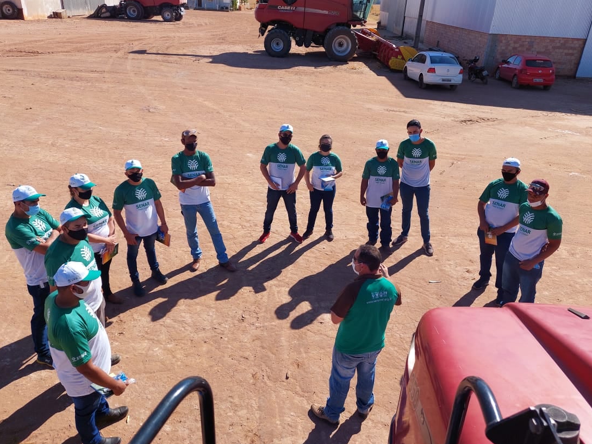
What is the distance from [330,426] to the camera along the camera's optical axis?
4.14m

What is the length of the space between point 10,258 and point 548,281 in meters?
7.92

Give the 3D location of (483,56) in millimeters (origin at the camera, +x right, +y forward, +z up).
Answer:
(10241, 24640, 9051)

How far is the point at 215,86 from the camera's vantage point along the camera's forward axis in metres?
17.5

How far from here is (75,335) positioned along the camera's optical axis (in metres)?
3.21

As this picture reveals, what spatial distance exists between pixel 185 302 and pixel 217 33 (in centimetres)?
2990

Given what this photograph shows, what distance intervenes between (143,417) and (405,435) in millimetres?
2626

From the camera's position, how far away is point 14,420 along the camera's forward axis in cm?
412

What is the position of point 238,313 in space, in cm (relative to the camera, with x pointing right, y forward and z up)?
(-73, 575, -117)

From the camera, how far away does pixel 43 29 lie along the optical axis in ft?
94.2

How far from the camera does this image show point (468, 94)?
63.2 ft

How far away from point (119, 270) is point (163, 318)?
4.90 feet

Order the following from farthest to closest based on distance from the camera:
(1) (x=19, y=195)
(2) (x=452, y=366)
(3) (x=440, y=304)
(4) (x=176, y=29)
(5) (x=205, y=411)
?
(4) (x=176, y=29), (3) (x=440, y=304), (1) (x=19, y=195), (2) (x=452, y=366), (5) (x=205, y=411)

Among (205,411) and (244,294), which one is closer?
(205,411)

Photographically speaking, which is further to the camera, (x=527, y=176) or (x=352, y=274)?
(x=527, y=176)

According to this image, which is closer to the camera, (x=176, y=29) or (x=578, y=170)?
(x=578, y=170)

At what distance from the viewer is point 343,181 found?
33.0 feet

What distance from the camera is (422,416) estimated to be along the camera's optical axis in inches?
100

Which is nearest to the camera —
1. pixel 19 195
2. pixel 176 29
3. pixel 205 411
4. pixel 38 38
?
pixel 205 411

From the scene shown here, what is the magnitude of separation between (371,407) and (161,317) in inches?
111

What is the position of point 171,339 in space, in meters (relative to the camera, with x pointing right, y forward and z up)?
(-1.44, 5.24, -1.36)

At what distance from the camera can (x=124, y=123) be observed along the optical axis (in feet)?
42.8

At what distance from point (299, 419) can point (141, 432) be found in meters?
2.83
